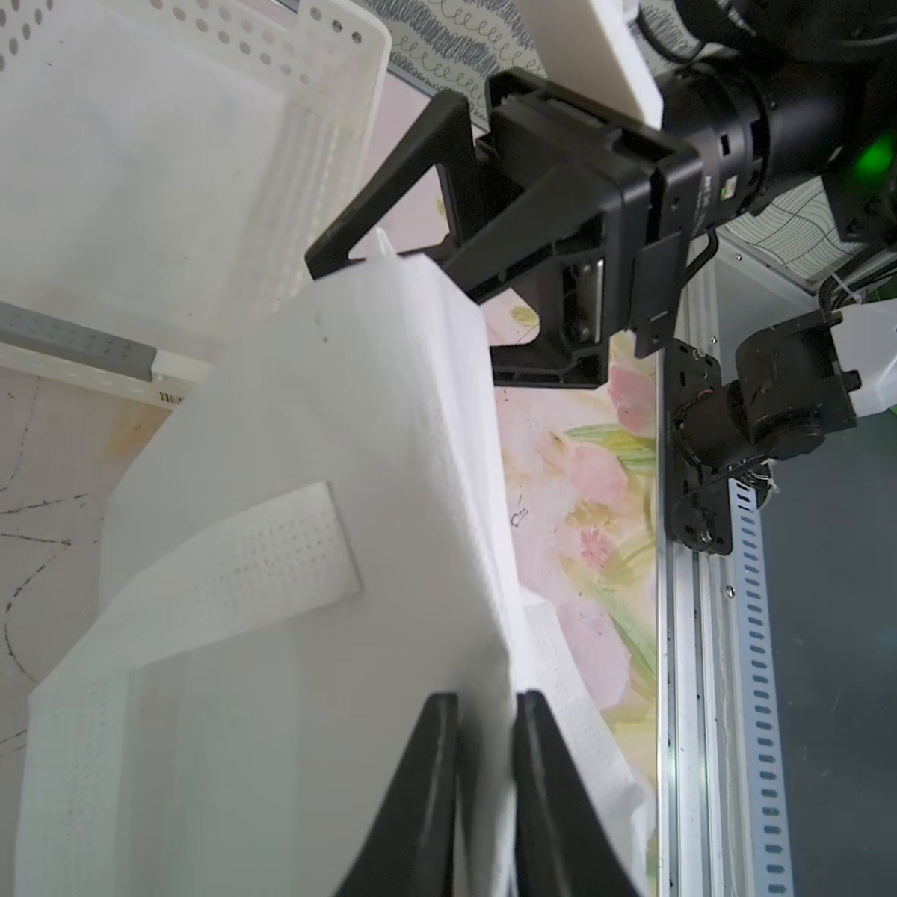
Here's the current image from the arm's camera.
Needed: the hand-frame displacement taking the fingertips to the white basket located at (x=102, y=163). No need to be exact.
Head 244 millimeters left, 89 millimeters up and 299 millimeters forward.
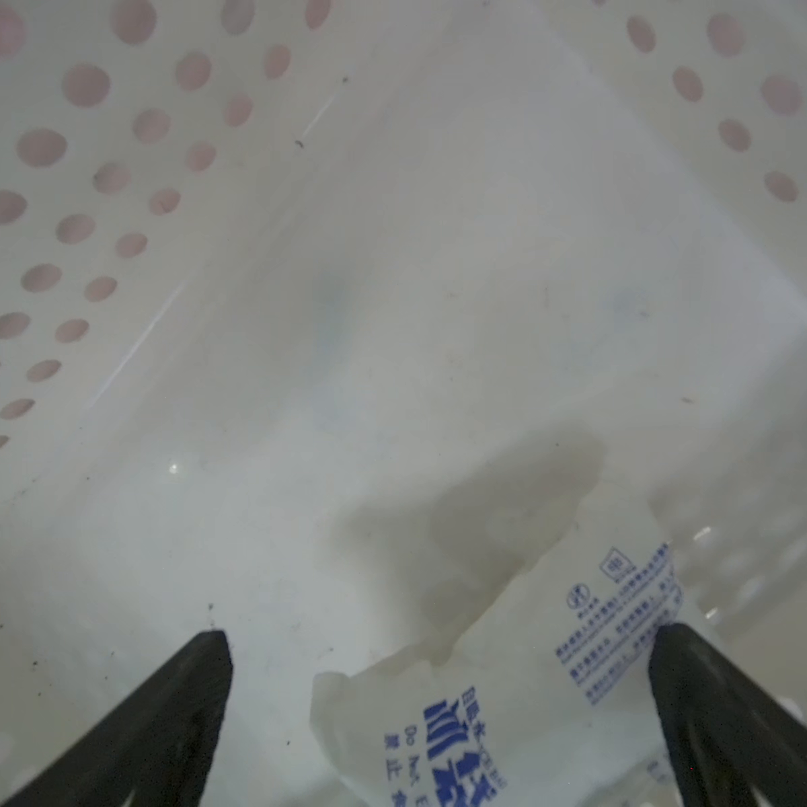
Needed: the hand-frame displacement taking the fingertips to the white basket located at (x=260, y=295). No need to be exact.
Head 56 millimeters left, 51 millimeters up and 76 millimeters forward.
